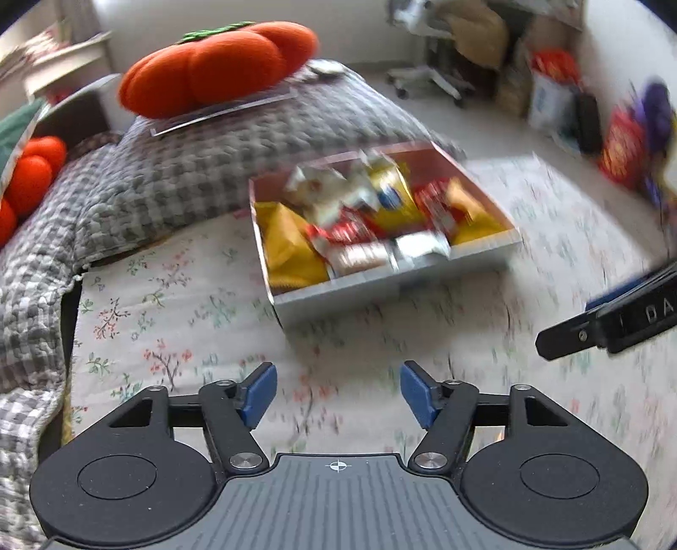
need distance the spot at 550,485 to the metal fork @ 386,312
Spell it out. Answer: Not in view
What is the distance between the camera and the snacks @ 364,220? Spell it out. Answer: Thirty centimetres
Pick the nearer of the spot at 142,268 and the spot at 119,461. Answer: The spot at 119,461
